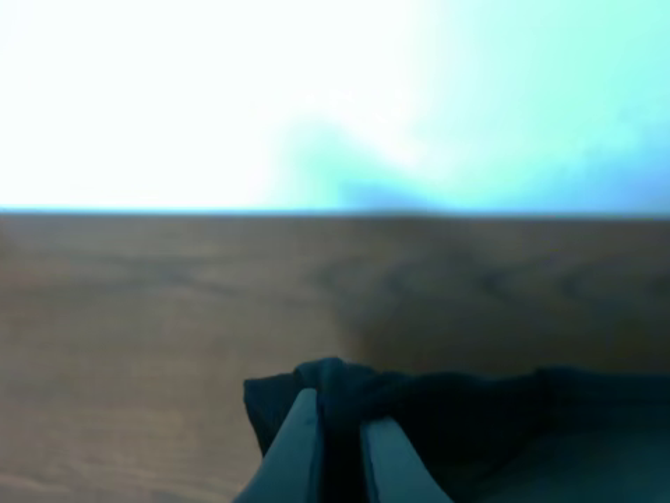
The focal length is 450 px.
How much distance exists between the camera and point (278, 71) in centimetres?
45.1

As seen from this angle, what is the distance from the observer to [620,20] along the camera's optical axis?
380 mm

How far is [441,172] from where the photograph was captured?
1.784 ft

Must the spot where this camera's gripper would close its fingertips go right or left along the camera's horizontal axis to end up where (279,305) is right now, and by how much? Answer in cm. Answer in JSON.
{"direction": "left", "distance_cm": 6.7}

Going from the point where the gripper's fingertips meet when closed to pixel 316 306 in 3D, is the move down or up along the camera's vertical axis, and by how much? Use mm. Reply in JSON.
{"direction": "down", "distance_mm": 32}

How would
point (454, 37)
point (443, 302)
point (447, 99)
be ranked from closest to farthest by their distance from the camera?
point (454, 37)
point (447, 99)
point (443, 302)

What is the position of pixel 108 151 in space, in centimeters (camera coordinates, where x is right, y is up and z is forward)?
(-28.0, 12.3, 56.2)

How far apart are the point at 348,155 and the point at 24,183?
454 millimetres

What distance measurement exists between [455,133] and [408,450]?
18.58 inches

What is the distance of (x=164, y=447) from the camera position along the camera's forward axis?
1.522 feet

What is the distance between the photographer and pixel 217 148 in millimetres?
544

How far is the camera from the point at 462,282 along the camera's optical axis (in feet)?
1.795

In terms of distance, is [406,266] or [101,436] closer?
[101,436]

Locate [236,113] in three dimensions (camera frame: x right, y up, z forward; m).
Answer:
(-0.108, 0.151, 0.498)

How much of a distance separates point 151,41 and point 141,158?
0.559 feet

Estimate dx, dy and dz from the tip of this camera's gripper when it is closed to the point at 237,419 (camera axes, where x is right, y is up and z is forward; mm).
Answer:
(-102, -142, 380)

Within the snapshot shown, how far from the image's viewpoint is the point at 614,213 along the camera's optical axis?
57.6 cm

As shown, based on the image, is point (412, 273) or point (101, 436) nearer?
point (101, 436)

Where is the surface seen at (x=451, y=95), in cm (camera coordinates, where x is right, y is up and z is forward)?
(11.8, 15.8, 45.6)

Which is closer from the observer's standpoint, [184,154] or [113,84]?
[113,84]

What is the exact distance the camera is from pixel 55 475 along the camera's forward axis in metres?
0.456

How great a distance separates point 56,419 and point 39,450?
0.032 metres

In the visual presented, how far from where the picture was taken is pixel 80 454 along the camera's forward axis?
18.33 inches

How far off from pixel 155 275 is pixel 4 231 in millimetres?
256

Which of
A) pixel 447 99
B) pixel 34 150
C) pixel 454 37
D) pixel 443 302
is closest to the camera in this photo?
pixel 454 37

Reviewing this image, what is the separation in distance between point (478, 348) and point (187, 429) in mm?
322

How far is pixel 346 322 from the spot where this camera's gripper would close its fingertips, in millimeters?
436
